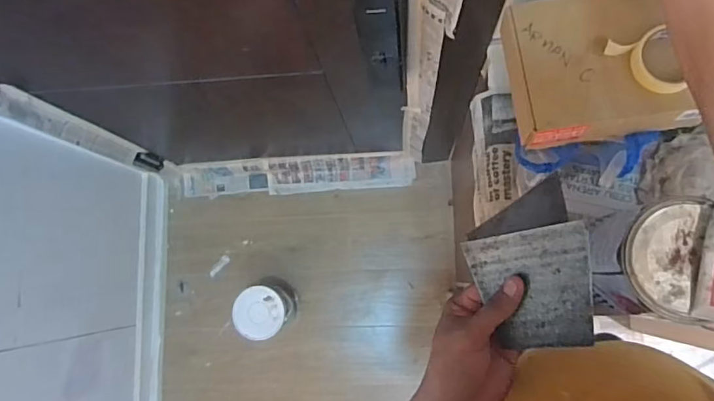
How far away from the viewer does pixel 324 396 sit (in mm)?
1826

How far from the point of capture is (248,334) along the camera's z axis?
162.8cm

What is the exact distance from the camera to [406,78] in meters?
1.147

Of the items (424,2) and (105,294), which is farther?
(105,294)

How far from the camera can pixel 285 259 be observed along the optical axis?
6.228ft

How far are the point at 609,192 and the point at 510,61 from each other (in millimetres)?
293

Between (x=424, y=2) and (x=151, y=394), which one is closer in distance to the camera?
(x=424, y=2)

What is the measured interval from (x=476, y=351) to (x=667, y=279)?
0.371m

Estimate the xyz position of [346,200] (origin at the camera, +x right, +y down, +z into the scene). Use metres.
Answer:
(-0.041, 0.001, 1.895)

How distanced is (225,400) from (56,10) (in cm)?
137.3

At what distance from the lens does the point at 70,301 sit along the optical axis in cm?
149.0

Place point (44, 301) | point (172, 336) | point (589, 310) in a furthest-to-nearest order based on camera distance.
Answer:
point (172, 336) → point (44, 301) → point (589, 310)

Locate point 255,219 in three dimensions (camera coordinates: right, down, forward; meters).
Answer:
(-0.390, 0.074, 1.904)

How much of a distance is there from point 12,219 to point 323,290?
1018 millimetres

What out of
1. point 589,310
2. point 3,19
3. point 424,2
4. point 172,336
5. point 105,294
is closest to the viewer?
point 589,310

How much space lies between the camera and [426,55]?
0.952m

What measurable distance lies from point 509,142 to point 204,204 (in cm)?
131.5

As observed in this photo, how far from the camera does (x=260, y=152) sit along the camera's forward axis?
1.924 meters

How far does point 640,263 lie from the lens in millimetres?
644

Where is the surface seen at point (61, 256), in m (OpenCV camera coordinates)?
(-0.857, 0.164, 1.437)

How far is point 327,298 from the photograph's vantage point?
1.882 m

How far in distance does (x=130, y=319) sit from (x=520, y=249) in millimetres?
1696

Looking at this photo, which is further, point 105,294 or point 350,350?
point 350,350
